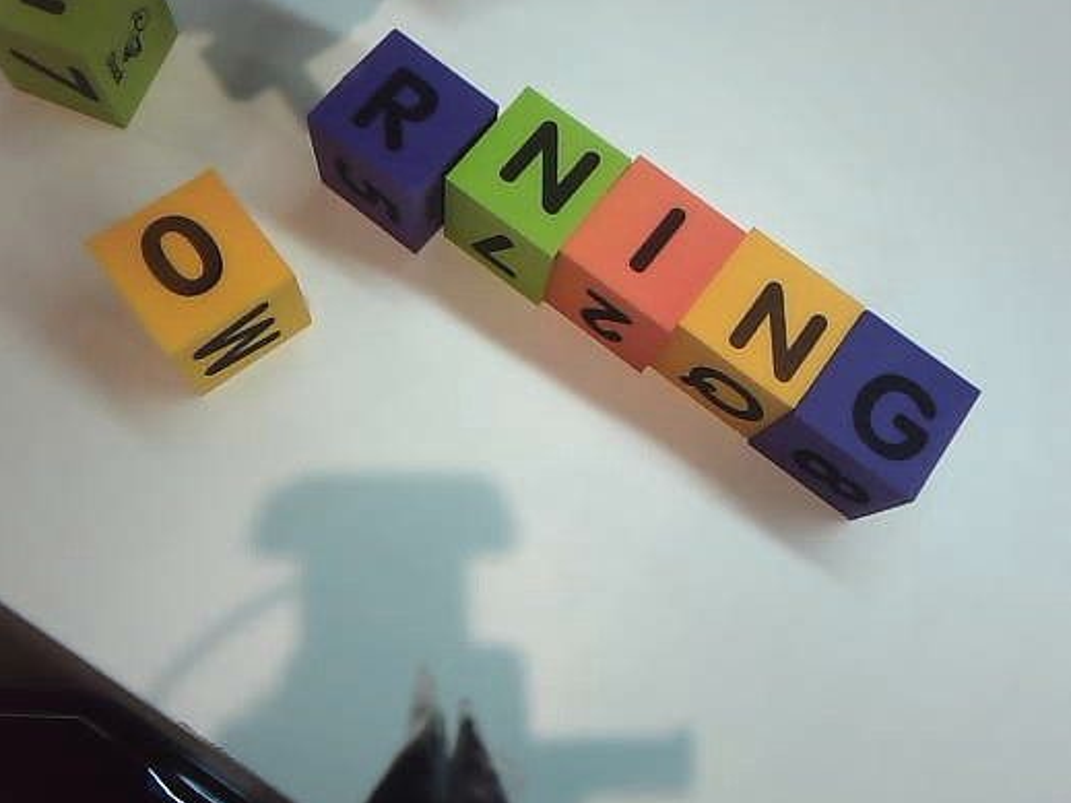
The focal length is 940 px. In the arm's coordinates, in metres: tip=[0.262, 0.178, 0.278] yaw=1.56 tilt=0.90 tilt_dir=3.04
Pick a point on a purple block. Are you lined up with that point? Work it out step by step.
Purple block: pixel (403, 118)
Spot straight below the gripper: (432, 717)
Error right in the image ≈ -0.022 m
Error up in the image ≈ 0.202 m
Image right, in the arm's axes = (cos(yaw), sin(yaw)) = (cos(1.56), sin(1.56)) = (0.011, 1.000)
Image up, in the arm's axes = (-sin(yaw), cos(yaw)) = (-1.000, 0.011)
Move = error right * image right + error up * image up = -0.022 * (0.011, 1.000) + 0.202 * (-1.000, 0.011) = (-0.202, -0.020) m
Target = tip + move = (0.262, 0.178) + (-0.202, -0.020) = (0.060, 0.158) m
Distance to move = sqrt((-0.202)^2 + (-0.020)^2) = 0.203 m
Lined up (within 0.02 m)? 0.203 >= 0.02, so no
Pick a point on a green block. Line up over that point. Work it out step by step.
Green block: pixel (539, 170)
Spot straight below the gripper: (432, 717)
Error right in the image ≈ 0.027 m
Error up in the image ≈ 0.185 m
Image right, in the arm's axes = (cos(yaw), sin(yaw)) = (cos(1.56), sin(1.56)) = (0.011, 1.000)
Image up, in the arm's axes = (-sin(yaw), cos(yaw)) = (-1.000, 0.011)
Move = error right * image right + error up * image up = 0.027 * (0.011, 1.000) + 0.185 * (-1.000, 0.011) = (-0.185, 0.029) m
Target = tip + move = (0.262, 0.178) + (-0.185, 0.029) = (0.077, 0.207) m
Distance to move = sqrt((-0.185)^2 + 0.029^2) = 0.187 m
Lined up to begin with (within 0.02 m)? 0.187 >= 0.02, so no
